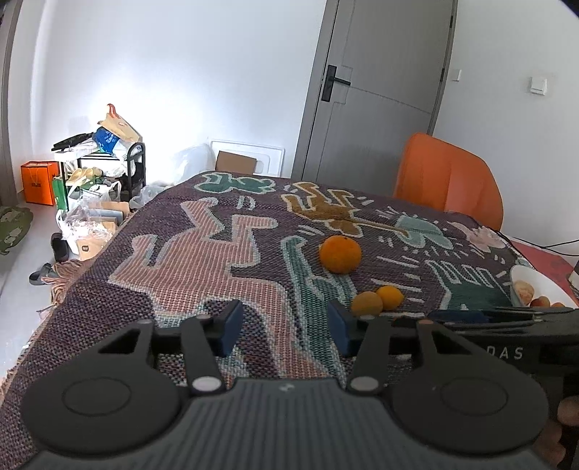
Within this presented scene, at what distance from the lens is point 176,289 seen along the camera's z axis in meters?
0.206

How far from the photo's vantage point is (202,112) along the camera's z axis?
1462 mm

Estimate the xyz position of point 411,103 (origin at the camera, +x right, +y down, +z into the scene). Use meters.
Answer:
(0.813, -0.905, 1.451)

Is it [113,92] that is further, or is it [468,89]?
[113,92]

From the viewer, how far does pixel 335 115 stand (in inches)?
59.27

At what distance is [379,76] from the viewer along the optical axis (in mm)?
1368

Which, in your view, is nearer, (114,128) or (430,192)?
(430,192)

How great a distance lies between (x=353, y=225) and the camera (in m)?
0.374

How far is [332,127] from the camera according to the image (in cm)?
154.4

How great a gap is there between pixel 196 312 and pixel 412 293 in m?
0.216

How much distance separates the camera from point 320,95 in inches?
56.56

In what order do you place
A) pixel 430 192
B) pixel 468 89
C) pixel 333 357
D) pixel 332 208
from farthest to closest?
pixel 468 89 > pixel 430 192 > pixel 332 208 > pixel 333 357

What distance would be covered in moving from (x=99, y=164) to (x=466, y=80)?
2340 millimetres

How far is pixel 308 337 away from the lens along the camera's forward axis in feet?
0.639

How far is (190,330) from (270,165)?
1.633 meters

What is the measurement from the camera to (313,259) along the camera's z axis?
0.935ft

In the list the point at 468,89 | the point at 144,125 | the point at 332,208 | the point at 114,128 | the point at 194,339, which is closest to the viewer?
the point at 194,339

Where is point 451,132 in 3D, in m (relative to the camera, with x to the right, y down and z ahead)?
(1.017, -0.675, 1.334)

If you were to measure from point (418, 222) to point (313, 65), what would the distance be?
1.359 metres

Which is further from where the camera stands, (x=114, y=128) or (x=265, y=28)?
(x=114, y=128)

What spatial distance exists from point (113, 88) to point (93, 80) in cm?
21.2

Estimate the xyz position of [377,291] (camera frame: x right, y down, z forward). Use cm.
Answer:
(8.3, 4.5, 23.6)

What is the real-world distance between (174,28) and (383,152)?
5.155ft
